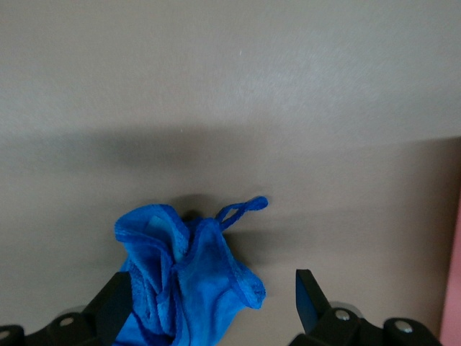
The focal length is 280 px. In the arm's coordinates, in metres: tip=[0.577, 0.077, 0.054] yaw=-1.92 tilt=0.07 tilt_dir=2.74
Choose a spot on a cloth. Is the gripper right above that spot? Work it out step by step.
Cloth: at (191, 287)
Spot straight below the gripper: (214, 266)
Offset right in the picture ≈ -0.014 m
Offset up in the picture ≈ -0.009 m
Picture right, in the arm's axes = (cos(yaw), sin(yaw)) = (cos(-1.92), sin(-1.92)) = (-0.342, -0.940)
Picture up, in the arm's axes = (-sin(yaw), cos(yaw)) = (0.940, -0.342)
Move = offset right × picture right + offset up × picture up = -0.014 × (-0.342, -0.940) + (-0.009) × (0.940, -0.342) = (-0.004, 0.016) m
Goal = tip + move = (0.577, 0.077) + (-0.004, 0.016) = (0.573, 0.093) m
Distance to move = √((-0.004)² + 0.016²) = 0.016 m
Lined up (within 0.02 m)? 0.016 < 0.02, so yes
